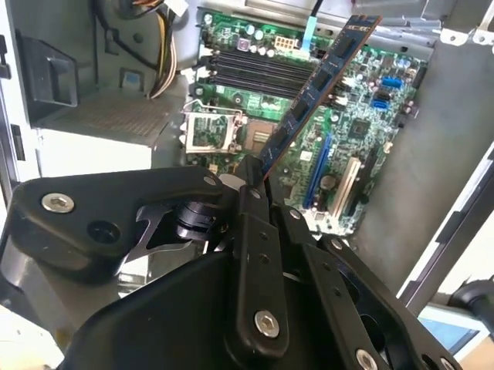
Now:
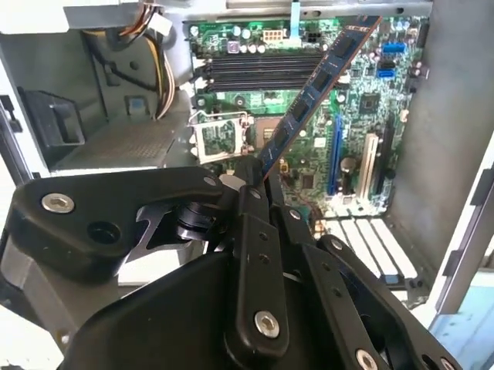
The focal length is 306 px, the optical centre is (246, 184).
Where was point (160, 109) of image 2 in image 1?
[156, 89]
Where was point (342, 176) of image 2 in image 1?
[319, 192]
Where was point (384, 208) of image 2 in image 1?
[351, 230]
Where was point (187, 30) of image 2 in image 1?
[200, 16]
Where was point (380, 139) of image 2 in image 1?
[362, 165]
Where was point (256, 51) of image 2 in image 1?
[265, 54]
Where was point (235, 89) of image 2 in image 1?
[235, 86]
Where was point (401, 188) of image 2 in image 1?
[371, 214]
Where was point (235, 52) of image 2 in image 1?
[244, 50]
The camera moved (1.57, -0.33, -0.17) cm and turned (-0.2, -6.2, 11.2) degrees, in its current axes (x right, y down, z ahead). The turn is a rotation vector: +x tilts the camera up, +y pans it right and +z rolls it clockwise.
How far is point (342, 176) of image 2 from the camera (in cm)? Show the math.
Match in image 1: (319, 192)
Lens distortion: small
With the camera's turn undone = (319, 192) rotated by (0.2, 6.2, -11.2) degrees = (355, 173)
Parallax in x = 355 - 342 = 13 px
Pixels from centre = 355 - 246 = 109 px
Depth = (focal length * move right - pixels from centre * move ahead) / parallax = (306 * 1.57 - 109 * (-0.17)) / 13 = (480.42 - (-18.53)) / 13 = 498.95 / 13 = 38.4 cm
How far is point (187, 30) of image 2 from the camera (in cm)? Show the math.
Match in image 1: (200, 16)
Lens distortion: small
With the camera's turn undone = (200, 16) rotated by (0.2, 6.2, -11.2) degrees = (202, 26)
Parallax in x = 202 - 187 = 15 px
Pixels from centre = 202 - 246 = -44 px
Depth = (focal length * move right - pixels from centre * move ahead) / parallax = (306 * 1.57 - (-44) * (-0.17)) / 15 = (480.42 - 7.48) / 15 = 472.94 / 15 = 31.5 cm
